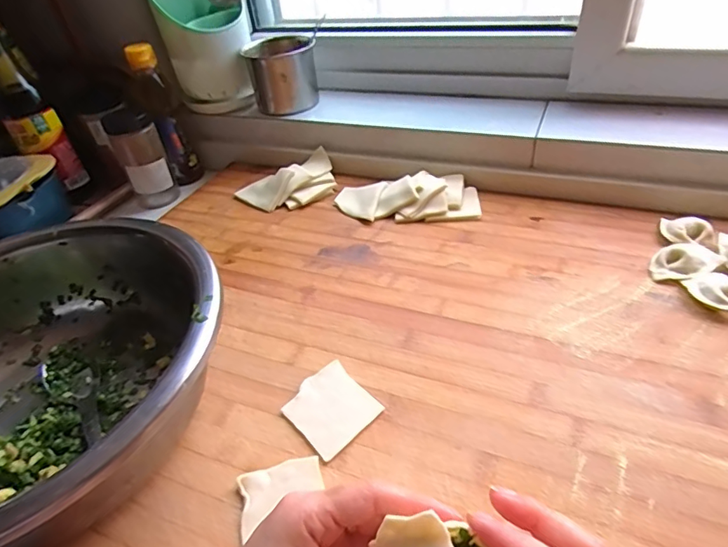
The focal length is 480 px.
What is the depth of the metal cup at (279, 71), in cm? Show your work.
Edges: (279, 36), (279, 116)
Physical span ~ 11.0 cm
Span in pixels = 116 - 36 = 80 px
Depth = focal length * physical span / span in pixels = 480 * 11.0 / 80 = 66.0 cm
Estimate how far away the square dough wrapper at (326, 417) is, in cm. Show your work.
Edges: (302, 435), (357, 383)
Physical span ~ 5.5 cm
Span in pixels = sqrt((357 - 302)**2 + (435 - 383)**2) = 76 px
Depth = focal length * physical span / span in pixels = 480 * 5.5 / 76 = 34.7 cm
